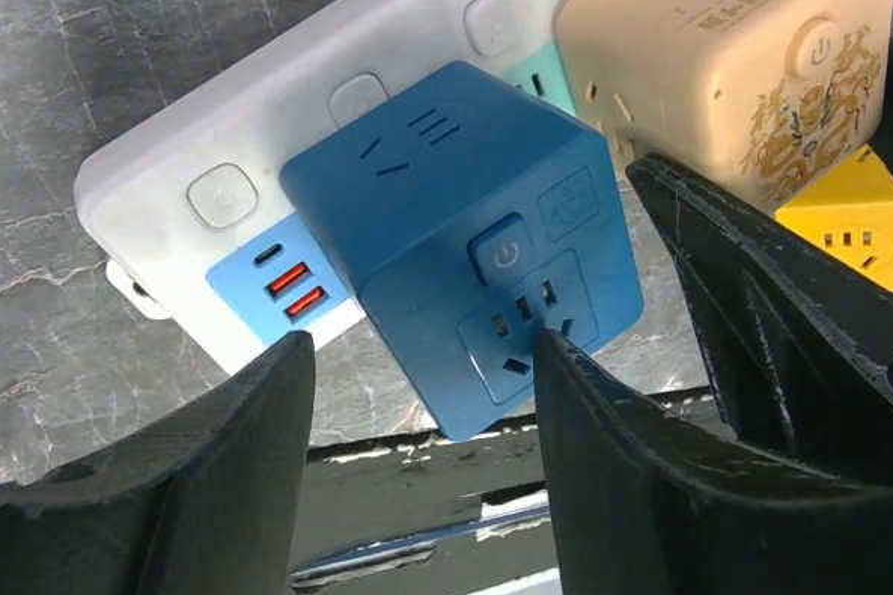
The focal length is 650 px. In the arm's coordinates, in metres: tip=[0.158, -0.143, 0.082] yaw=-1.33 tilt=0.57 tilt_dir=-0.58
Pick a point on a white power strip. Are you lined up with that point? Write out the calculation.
White power strip: at (181, 198)
Spot straight below the gripper: (420, 345)
Gap right in the picture ~ -0.043 m
Gap up in the picture ~ 0.026 m
Picture right, in the arm's axes = (cos(yaw), sin(yaw)) = (cos(-1.33), sin(-1.33)) = (0.238, -0.971)
Picture up, in the arm's axes = (-sin(yaw), cos(yaw)) = (0.971, 0.238)
Move = gap right * picture right + gap up * picture up = -0.043 * (0.238, -0.971) + 0.026 * (0.971, 0.238) = (0.015, 0.048) m
New position = tip + move = (0.158, -0.143) + (0.015, 0.048) = (0.173, -0.095) m
Distance to move = sqrt(0.015**2 + 0.048**2) = 0.050 m
Lined up (within 0.02 m)? 0.050 >= 0.02, so no
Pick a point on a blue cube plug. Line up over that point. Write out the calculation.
Blue cube plug: at (457, 193)
Spot straight below the gripper: (420, 345)
Gap right in the picture ~ 0.006 m
Gap up in the picture ~ 0.038 m
Picture right, in the arm's axes = (cos(yaw), sin(yaw)) = (cos(-1.33), sin(-1.33)) = (0.238, -0.971)
Picture up, in the arm's axes = (-sin(yaw), cos(yaw)) = (0.971, 0.238)
Move = gap right * picture right + gap up * picture up = 0.006 * (0.238, -0.971) + 0.038 * (0.971, 0.238) = (0.038, 0.003) m
New position = tip + move = (0.158, -0.143) + (0.038, 0.003) = (0.196, -0.140) m
Distance to move = sqrt(0.038**2 + 0.003**2) = 0.038 m
Lined up already (within 0.02 m)? 0.038 >= 0.02, so no
